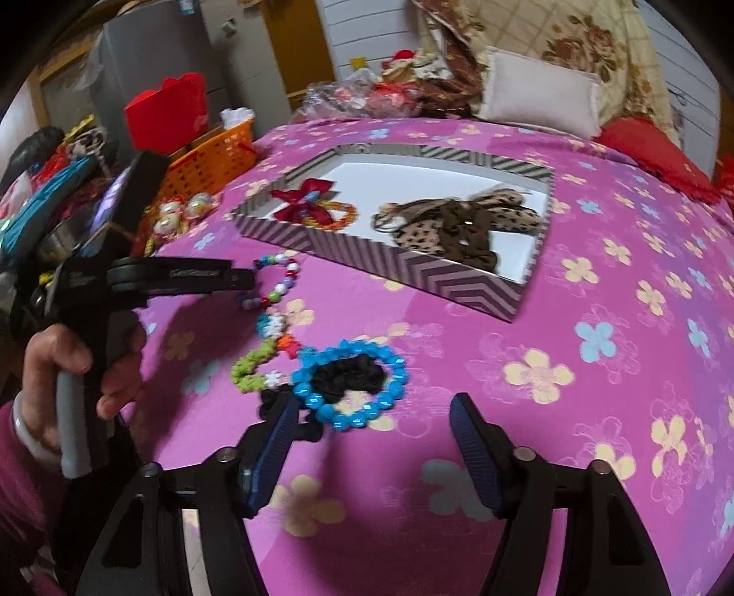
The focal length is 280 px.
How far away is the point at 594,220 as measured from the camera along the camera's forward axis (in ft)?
0.770

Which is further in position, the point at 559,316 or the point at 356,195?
the point at 356,195

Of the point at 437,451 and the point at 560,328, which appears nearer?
the point at 437,451

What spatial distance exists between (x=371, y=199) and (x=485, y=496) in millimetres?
318

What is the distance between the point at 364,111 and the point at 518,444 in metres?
1.023

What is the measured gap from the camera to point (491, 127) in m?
0.470

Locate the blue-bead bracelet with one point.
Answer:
(353, 385)

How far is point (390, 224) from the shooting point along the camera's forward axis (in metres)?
0.270

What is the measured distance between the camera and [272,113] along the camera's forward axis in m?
1.215

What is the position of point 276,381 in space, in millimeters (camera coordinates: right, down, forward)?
(-61, 36, 177)

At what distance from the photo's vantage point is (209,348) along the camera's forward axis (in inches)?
8.43

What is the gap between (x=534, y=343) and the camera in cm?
16.3

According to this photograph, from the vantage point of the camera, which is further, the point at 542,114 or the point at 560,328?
the point at 542,114

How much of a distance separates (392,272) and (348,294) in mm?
39

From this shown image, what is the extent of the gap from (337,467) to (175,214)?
0.496 m

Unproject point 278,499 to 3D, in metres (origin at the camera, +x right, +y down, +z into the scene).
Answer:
(-0.051, 0.097, 0.132)

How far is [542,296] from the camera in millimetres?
185

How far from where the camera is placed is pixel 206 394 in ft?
0.607
